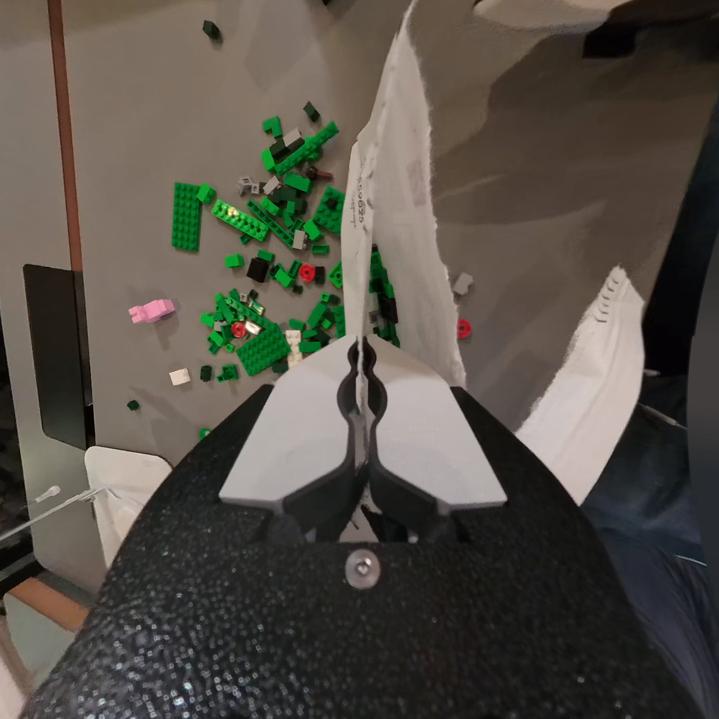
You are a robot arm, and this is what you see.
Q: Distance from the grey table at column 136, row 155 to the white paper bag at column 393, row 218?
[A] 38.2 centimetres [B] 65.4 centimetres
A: [A] 38.2 centimetres
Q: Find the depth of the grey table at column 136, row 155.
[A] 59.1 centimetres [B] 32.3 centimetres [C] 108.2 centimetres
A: [B] 32.3 centimetres
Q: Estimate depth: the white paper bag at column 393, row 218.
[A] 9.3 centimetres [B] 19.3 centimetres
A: [A] 9.3 centimetres
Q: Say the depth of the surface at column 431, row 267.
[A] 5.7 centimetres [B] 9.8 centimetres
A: [B] 9.8 centimetres
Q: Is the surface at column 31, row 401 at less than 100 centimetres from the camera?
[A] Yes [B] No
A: [A] Yes
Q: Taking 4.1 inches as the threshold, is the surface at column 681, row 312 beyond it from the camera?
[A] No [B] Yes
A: [B] Yes
